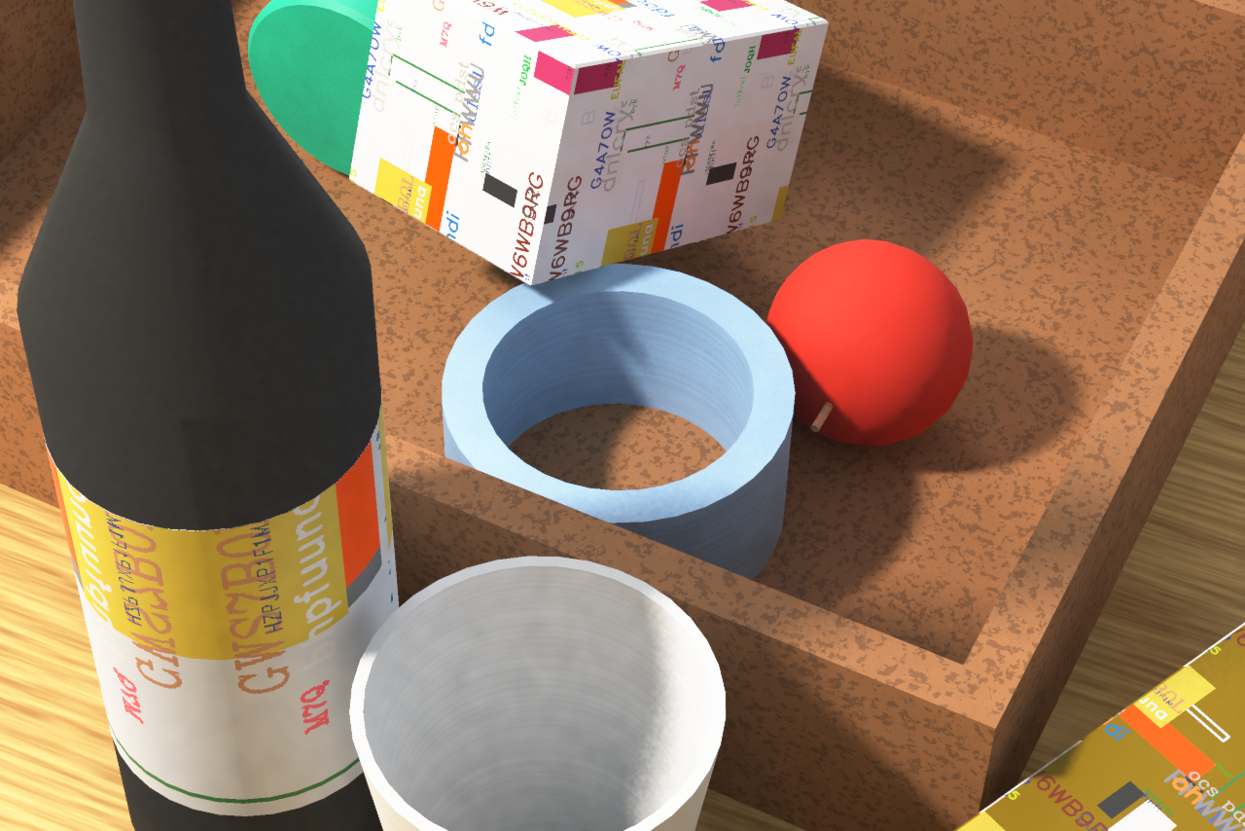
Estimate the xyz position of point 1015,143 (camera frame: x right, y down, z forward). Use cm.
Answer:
(13.1, -9.1, 87.0)

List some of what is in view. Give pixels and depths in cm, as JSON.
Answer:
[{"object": "box", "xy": [585, 123], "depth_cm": 72.2}]

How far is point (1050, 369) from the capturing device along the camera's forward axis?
31.52 inches

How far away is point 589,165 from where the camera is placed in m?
0.73

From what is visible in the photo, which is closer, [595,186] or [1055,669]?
[1055,669]

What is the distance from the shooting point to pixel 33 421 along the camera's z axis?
73.5cm

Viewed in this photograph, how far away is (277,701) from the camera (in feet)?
2.01

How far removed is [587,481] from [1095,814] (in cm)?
20.0

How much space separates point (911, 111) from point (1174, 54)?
0.10 meters

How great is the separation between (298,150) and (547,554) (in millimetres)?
253

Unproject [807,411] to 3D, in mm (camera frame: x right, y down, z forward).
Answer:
(54, -1, 756)

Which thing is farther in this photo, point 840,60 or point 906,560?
point 840,60

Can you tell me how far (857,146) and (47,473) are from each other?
0.29 metres

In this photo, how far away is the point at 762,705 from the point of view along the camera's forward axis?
66.1 cm

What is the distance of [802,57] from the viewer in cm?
78.7

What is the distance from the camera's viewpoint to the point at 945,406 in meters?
0.75

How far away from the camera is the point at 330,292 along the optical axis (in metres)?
0.55

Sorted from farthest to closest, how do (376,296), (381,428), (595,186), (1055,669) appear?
(376,296)
(595,186)
(1055,669)
(381,428)
